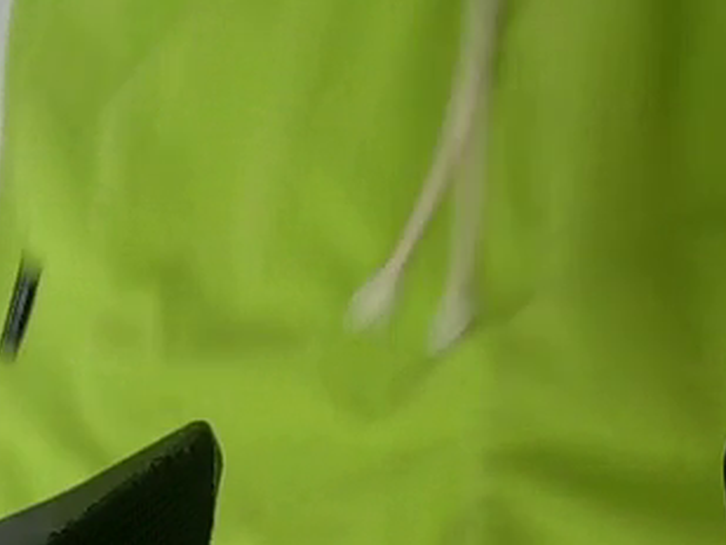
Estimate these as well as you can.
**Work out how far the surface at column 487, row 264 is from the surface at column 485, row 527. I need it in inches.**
4 inches

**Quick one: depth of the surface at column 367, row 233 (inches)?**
13 inches

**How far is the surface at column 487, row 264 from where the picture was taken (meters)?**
0.31 meters

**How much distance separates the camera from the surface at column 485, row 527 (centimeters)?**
31 centimeters

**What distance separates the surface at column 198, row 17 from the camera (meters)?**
0.39 meters

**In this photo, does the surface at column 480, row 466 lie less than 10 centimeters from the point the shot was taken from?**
no

